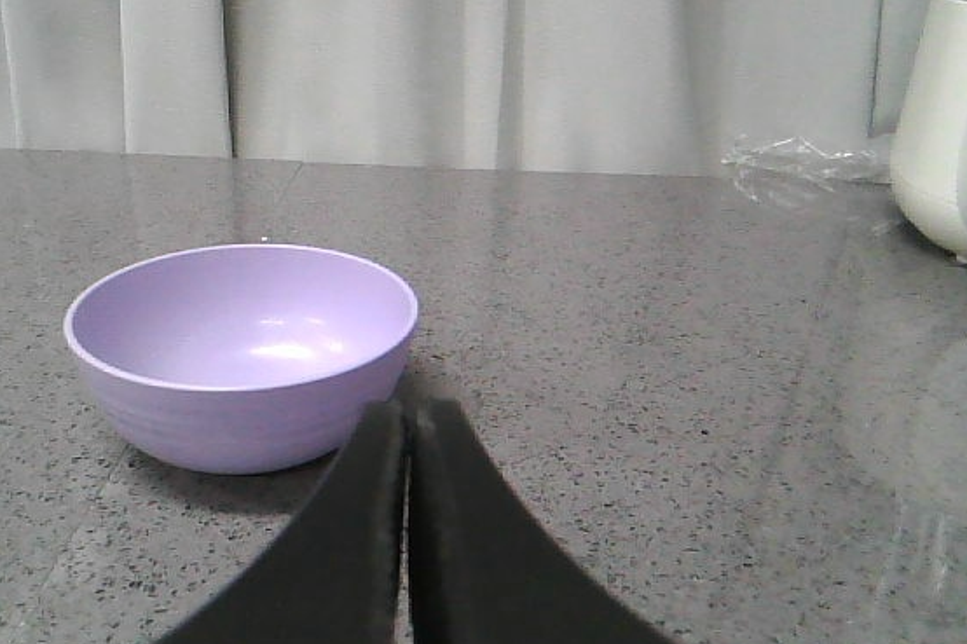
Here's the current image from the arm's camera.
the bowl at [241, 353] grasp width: 11.3 centimeters
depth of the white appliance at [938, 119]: 54.9 centimeters
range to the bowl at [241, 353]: 38.3 centimeters
